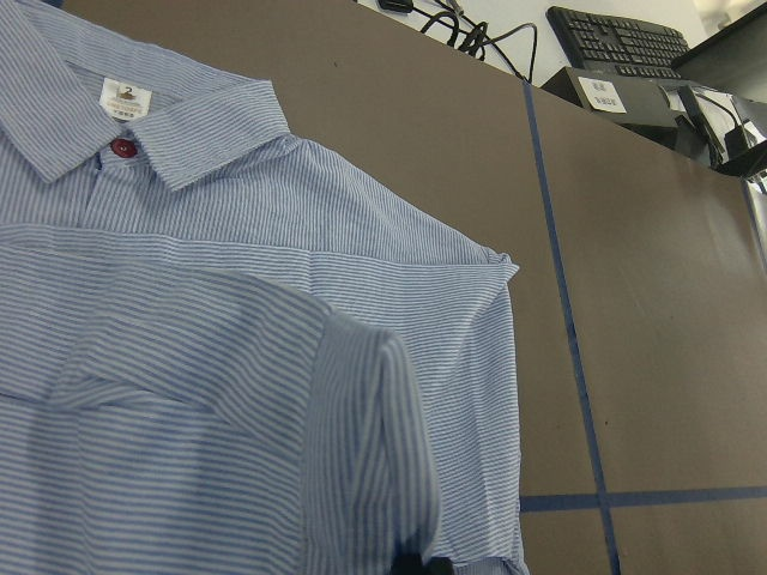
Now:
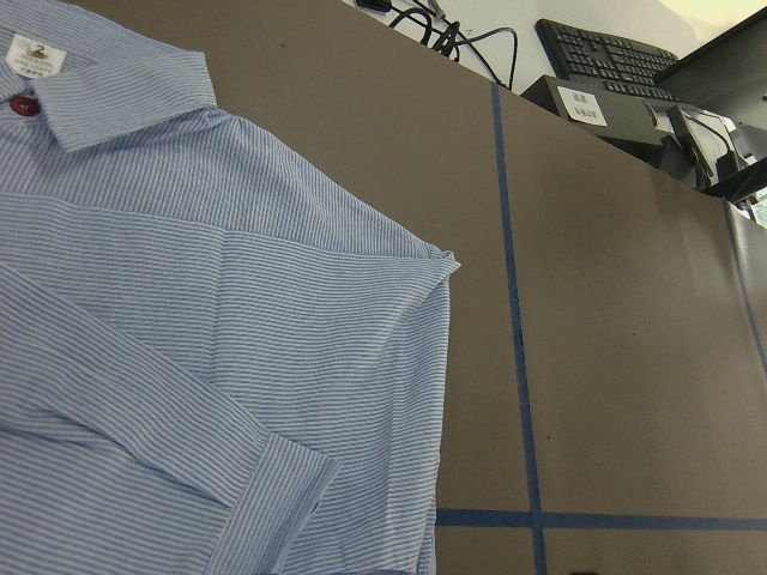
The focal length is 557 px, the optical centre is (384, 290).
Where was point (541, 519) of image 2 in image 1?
[606, 499]
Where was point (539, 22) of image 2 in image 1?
[551, 9]
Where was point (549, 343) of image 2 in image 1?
[599, 333]
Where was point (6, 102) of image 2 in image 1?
[108, 146]
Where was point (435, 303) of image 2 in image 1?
[500, 306]
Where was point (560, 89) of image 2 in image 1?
[580, 79]
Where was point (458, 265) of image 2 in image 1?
[517, 268]
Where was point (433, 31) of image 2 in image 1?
[459, 32]
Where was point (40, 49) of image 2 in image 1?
[128, 91]
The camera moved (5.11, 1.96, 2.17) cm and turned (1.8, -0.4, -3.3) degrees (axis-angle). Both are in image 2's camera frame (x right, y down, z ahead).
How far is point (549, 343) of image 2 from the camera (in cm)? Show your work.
Same point in image 1: (599, 333)
Lens distortion: small
Corrected for the turn = (599, 333) rotated by (-1.8, 0.4, 3.3) degrees = (601, 363)
Parallax in x = 601 - 549 = 52 px
Pixels from centre = 601 - 384 = 217 px
Depth = (focal length * move right - pixels from centre * move ahead) / parallax = (557 * 5.11 - 217 * 2.17) / 52 = (2846.27 - 470.89) / 52 = 2375.38 / 52 = 45.7 cm
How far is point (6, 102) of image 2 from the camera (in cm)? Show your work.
Same point in image 1: (108, 146)
Lens distortion: small
Corrected for the turn = (108, 146) rotated by (-1.8, 0.4, 3.3) degrees = (123, 150)
Parallax in x = 123 - 6 = 117 px
Pixels from centre = 123 - 384 = -261 px
Depth = (focal length * move right - pixels from centre * move ahead) / parallax = (557 * 5.11 - (-261) * 2.17) / 117 = (2846.27 - (-566.37)) / 117 = 3412.64 / 117 = 29.2 cm
